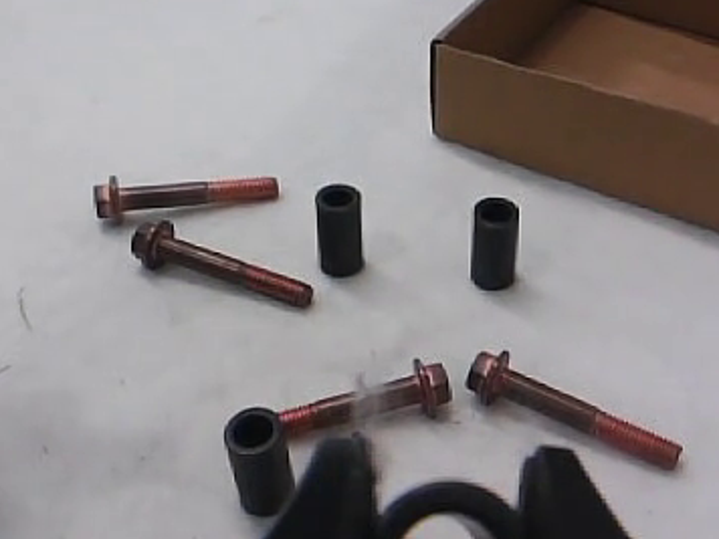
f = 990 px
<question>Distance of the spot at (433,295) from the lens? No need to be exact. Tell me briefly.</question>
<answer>0.37 m or so.</answer>
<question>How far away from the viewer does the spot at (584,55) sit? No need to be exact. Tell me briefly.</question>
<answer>Approximately 0.48 m.</answer>
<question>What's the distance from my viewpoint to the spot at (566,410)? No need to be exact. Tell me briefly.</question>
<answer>Estimated at 0.32 m.</answer>
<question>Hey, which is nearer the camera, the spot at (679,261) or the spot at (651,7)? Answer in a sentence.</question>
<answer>The spot at (679,261) is closest.</answer>
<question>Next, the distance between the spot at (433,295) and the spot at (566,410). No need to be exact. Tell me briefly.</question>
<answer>~0.07 m</answer>
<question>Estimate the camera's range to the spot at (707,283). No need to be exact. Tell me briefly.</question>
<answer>Close to 0.36 m.</answer>
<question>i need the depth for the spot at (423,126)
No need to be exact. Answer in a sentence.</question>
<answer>The spot at (423,126) sits about 0.45 m away.</answer>
